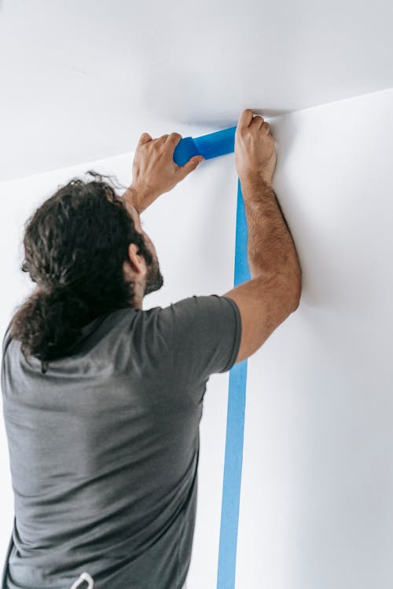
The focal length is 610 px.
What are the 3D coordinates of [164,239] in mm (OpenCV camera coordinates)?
(-93, -160, 1776)

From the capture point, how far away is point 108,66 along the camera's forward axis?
1395 mm

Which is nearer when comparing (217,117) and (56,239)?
(56,239)

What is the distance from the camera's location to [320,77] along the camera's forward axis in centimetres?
134

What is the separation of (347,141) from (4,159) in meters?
1.20

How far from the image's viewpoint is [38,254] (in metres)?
1.32

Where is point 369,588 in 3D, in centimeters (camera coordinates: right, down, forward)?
(37, 62, 129)

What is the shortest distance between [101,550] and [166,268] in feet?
2.66

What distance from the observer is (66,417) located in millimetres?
1225

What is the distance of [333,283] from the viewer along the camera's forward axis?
4.56 feet

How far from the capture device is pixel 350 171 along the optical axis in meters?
1.39

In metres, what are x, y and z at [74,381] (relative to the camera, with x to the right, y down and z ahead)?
(-0.24, 0.17, 1.22)

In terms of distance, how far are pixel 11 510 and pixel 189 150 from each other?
136cm

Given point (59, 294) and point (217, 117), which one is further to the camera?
point (217, 117)

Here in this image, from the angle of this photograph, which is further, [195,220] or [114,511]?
[195,220]

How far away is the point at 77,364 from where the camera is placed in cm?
122

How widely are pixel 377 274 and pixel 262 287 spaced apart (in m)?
0.25

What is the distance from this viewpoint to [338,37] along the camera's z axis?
1192 mm

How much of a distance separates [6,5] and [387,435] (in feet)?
3.84

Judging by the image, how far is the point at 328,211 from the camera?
1.42 meters

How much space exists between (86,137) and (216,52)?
0.64 metres
